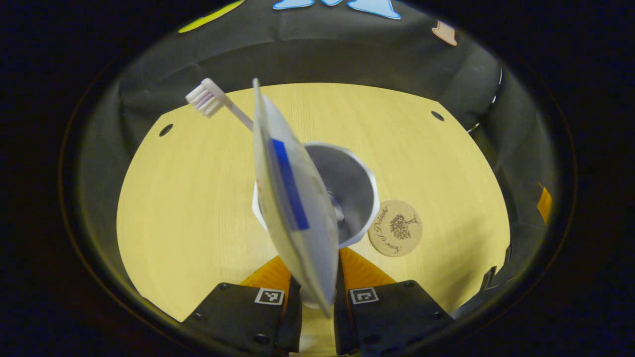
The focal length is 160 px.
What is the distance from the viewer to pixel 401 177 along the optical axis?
0.833 ft

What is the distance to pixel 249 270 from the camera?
167 millimetres

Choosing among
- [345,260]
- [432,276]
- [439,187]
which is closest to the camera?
[345,260]

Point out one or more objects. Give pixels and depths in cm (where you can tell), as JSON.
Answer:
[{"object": "cup", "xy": [347, 194]}, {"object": "coaster", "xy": [396, 227], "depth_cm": 21.1}]

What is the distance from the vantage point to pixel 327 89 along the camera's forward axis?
14.90 inches

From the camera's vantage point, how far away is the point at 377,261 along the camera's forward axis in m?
0.186

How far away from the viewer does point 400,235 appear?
8.11 inches

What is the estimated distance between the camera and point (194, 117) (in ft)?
1.033

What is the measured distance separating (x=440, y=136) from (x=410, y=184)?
0.249 m

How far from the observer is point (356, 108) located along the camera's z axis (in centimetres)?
33.8

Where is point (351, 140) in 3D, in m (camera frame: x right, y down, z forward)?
(0.065, -0.091, 0.285)

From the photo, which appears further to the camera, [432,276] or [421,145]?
[421,145]

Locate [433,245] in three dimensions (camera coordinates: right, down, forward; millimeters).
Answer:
(199, 123, 197)

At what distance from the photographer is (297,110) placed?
1.046 ft

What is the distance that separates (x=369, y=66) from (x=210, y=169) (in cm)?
51.5

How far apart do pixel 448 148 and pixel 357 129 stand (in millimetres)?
270

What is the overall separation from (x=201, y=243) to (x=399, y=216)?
1.024 ft

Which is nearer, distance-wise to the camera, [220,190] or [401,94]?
[220,190]
